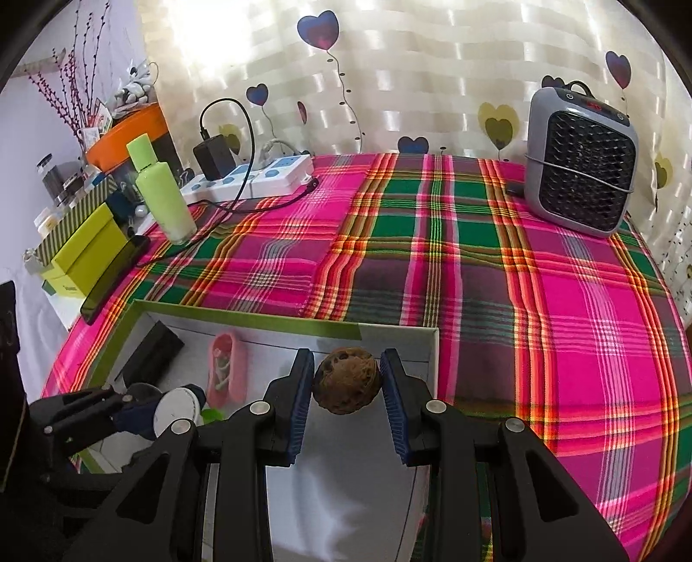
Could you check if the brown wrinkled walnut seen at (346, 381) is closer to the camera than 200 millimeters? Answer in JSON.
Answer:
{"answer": true}
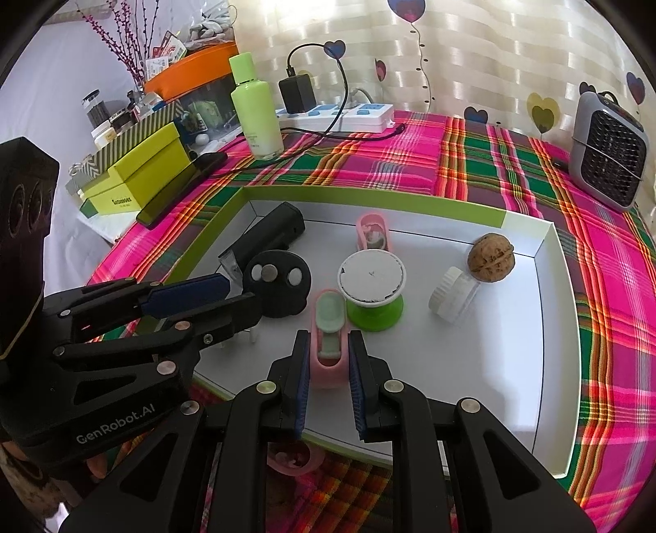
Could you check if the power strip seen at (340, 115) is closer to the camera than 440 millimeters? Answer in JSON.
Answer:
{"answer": true}
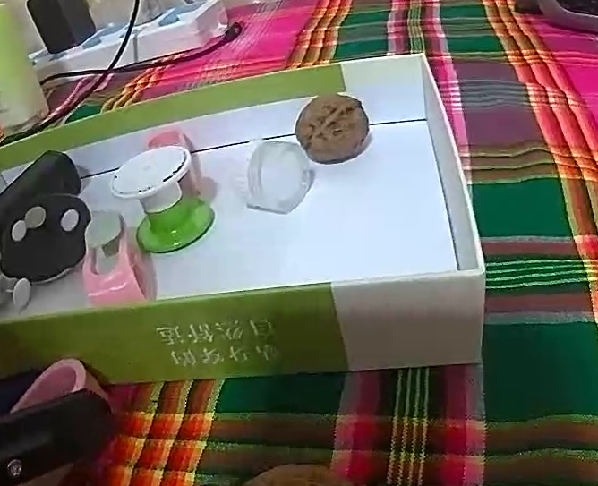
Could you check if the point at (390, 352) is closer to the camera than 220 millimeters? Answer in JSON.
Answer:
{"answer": true}
